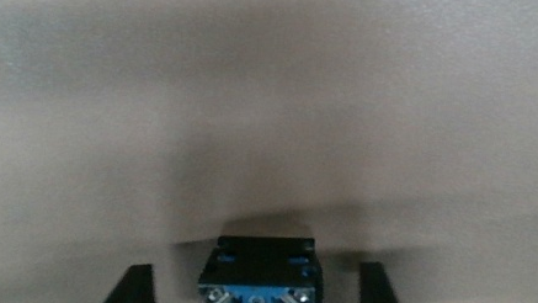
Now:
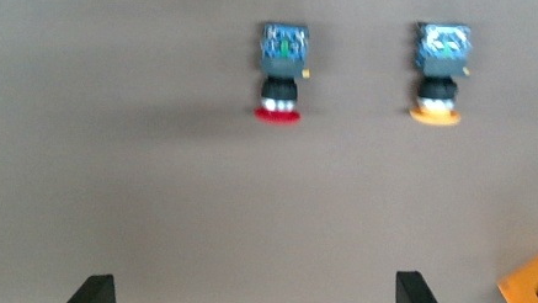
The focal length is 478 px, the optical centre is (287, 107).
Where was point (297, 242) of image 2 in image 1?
out of view
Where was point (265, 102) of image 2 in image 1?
out of view
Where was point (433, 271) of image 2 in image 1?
out of view
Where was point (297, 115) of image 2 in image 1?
out of view
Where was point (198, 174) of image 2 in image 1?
out of view
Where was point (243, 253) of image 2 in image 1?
out of view
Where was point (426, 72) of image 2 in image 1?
out of view
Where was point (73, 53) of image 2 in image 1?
out of view
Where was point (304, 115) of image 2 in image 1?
out of view
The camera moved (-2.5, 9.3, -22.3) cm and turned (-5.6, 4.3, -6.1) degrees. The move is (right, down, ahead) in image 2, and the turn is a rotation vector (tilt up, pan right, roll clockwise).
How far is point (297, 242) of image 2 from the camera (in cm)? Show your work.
In image 1: out of view, so can't triangulate
Estimated depth ≈ 44.2 cm
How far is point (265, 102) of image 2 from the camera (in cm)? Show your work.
In image 1: out of view, so can't triangulate
Estimated depth ≈ 37.6 cm
